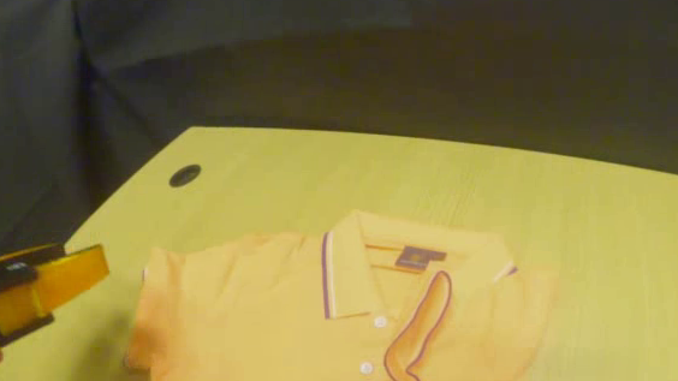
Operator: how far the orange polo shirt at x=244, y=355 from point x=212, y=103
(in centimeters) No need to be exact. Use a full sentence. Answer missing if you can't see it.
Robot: The distance of the orange polo shirt at x=244, y=355 from point x=212, y=103 is about 55 cm.
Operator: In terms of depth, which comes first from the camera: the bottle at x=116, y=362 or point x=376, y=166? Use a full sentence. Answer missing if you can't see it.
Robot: missing
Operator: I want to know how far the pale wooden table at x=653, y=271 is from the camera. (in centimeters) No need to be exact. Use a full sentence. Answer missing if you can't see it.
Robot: The pale wooden table at x=653, y=271 sits 26 cm from the camera.
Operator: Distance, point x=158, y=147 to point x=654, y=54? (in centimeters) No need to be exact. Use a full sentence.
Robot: The vector from point x=158, y=147 to point x=654, y=54 has a length of 93 cm.
